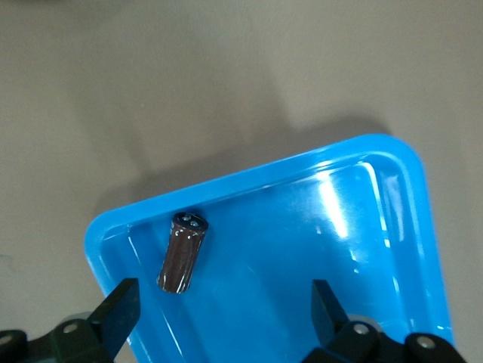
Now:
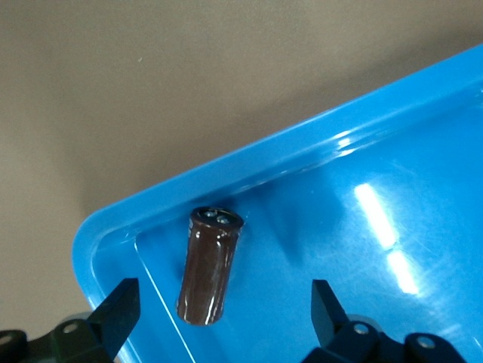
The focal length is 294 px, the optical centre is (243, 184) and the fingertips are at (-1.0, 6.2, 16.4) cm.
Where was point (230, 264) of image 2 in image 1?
[197, 253]
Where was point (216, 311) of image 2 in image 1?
[185, 284]
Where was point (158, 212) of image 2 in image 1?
[151, 216]
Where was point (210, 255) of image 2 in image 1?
[184, 247]
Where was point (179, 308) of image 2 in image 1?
[159, 281]
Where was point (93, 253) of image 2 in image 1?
[100, 241]
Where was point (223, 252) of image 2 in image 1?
[193, 245]
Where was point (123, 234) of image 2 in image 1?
[122, 228]
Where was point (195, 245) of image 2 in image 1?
[174, 240]
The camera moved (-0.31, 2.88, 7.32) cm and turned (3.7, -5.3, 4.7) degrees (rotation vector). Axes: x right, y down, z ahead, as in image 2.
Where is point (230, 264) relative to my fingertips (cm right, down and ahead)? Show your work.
Same point in image 1: (197, 253)
Lens distortion: small
Corrected for the turn = (197, 253) rotated by (-3.7, 5.3, -4.7) degrees = (231, 275)
Parallax in y = 275 - 264 = 11 px
Pixels from centre = 275 - 184 = 91 px
Depth = (focal length * move down - pixels from centre * move ahead) / parallax = (294 * 2.88 - 91 * 7.32) / 11 = (846.72 - 666.12) / 11 = 180.6 / 11 = 16.4 cm
Right of the camera = (x - centre x) * depth / focal length = (230 - 243) * 16.4 / 294 = -0.7 cm
Down from the camera = (y - centre y) * depth / focal length = (264 - 184) * 16.4 / 294 = 4.5 cm
From the fingertips = (right, down, depth) - fingertips = (-0.7, 4.5, 16.4) - (-1.0, 6.2, 16.4) = (0.3, -1.7, 0.0) cm
Between the fingers? maybe
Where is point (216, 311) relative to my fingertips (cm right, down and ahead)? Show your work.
Same point in image 1: (185, 284)
Lens distortion: small
Corrected for the turn = (185, 284) rotated by (-3.7, 5.3, -4.7) degrees = (221, 308)
Parallax in x = 221 - 216 = 5 px, too small to triangulate
Depth by eye ~ 16.0 cm
Right of the camera = (x - centre x) * depth / focal length = (216 - 243) * 16.0 / 294 = -1.5 cm
Down from the camera = (y - centre y) * depth / focal length = (311 - 184) * 16.0 / 294 = 6.9 cm
From the fingertips = (right, down, depth) - fingertips = (-1.5, 6.9, 16.0) - (-1.0, 6.2, 16.4) = (-0.5, 0.7, -0.4) cm
Between the fingers? yes
